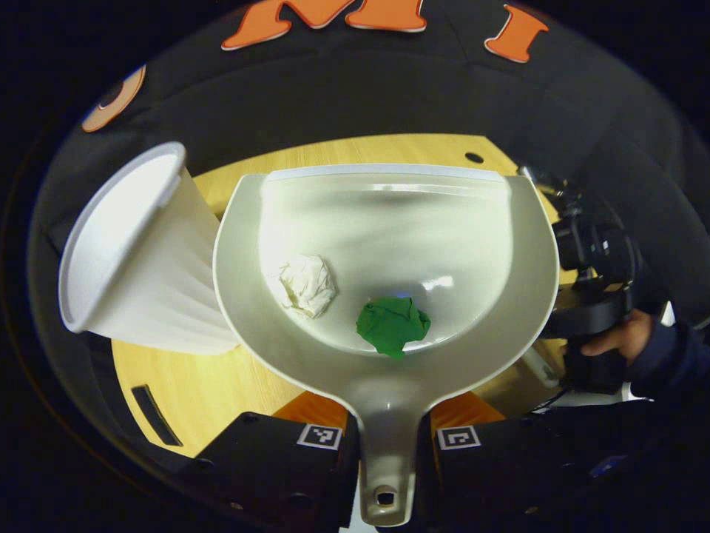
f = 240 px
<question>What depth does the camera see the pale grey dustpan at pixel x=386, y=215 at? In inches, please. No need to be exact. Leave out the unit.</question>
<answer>6</answer>
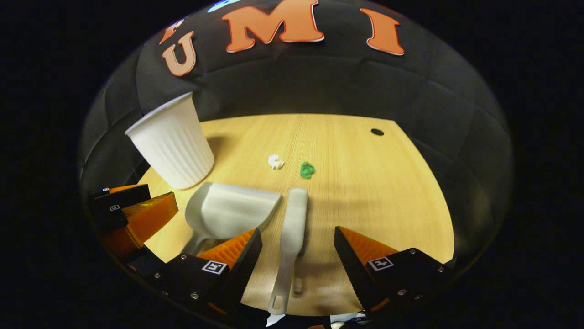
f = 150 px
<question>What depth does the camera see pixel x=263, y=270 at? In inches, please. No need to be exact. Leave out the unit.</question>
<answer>7</answer>
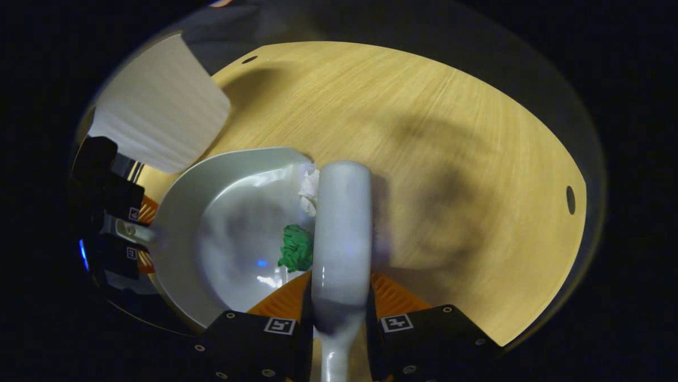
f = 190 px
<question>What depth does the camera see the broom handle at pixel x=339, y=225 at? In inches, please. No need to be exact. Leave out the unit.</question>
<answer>4</answer>
